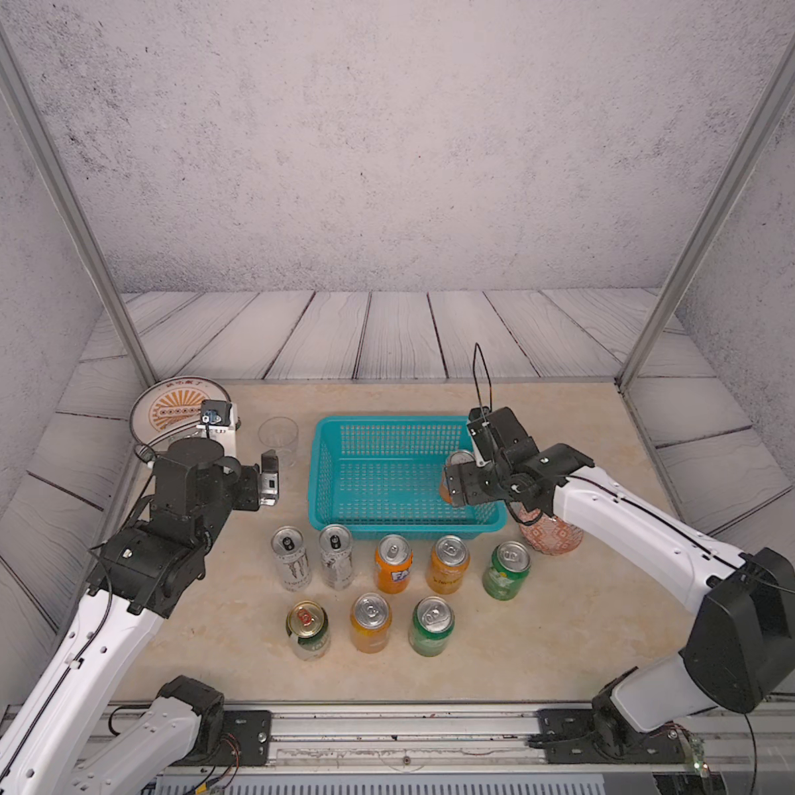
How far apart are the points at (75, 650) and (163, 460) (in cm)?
17.7
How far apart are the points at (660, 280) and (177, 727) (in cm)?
117.5
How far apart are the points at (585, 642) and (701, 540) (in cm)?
44.5
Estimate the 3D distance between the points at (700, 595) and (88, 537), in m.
1.02
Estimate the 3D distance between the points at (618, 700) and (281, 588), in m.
0.54
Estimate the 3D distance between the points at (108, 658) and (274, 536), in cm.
39.4
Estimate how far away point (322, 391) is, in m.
1.22
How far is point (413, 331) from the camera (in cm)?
115.2
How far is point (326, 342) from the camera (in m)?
1.18
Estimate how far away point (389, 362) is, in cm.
123.3
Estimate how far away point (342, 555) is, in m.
0.79
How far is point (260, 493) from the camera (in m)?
0.65
